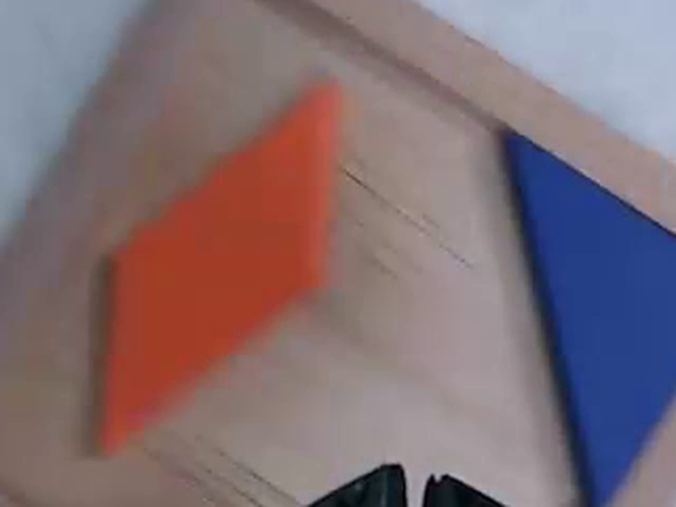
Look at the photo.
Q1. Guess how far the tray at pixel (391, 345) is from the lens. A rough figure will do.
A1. 17 cm.

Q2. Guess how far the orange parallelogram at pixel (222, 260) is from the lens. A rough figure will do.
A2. 18 cm.

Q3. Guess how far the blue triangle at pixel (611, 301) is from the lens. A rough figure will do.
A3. 17 cm.

